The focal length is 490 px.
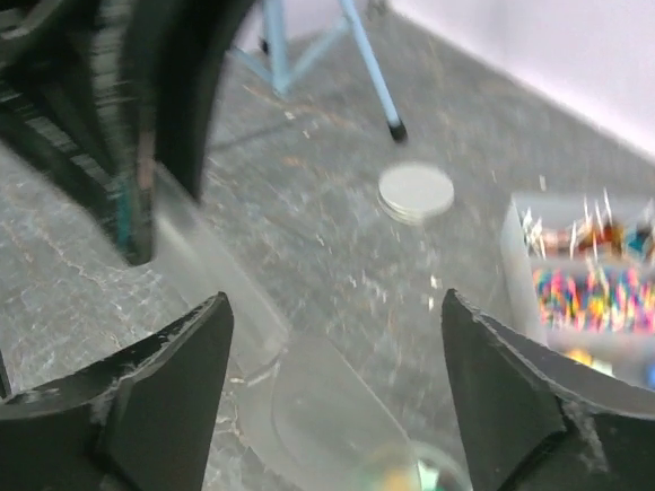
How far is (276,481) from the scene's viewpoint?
33.9cm

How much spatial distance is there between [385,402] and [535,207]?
23.6 centimetres

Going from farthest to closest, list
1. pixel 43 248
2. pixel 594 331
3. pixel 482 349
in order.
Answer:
pixel 43 248 > pixel 594 331 > pixel 482 349

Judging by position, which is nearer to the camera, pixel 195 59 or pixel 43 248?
pixel 195 59

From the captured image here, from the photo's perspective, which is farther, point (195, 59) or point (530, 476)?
point (195, 59)

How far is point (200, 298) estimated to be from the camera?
0.648 feet

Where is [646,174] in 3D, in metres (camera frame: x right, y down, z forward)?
(0.376, -0.084, 0.561)

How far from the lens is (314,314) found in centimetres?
43.4

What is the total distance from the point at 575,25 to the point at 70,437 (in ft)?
2.427

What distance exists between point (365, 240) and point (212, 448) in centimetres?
23.9

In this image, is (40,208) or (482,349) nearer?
(482,349)

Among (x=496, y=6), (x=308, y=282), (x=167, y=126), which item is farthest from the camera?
(x=496, y=6)

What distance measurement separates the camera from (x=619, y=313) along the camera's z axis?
1.265 ft

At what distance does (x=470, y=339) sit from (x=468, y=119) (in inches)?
22.66

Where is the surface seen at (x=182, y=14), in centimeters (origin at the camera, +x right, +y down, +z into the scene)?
(-4.9, -7.8, 16.6)

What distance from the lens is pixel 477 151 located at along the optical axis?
23.25 inches

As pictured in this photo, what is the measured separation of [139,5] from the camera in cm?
12.3

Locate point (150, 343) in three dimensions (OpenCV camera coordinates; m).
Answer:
(-0.036, 0.020, 0.102)

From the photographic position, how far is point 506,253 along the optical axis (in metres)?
0.468

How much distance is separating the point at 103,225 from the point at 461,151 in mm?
487

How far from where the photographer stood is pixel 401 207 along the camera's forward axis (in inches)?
20.08

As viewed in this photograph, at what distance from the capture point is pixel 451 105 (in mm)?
660

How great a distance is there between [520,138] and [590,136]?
0.092m
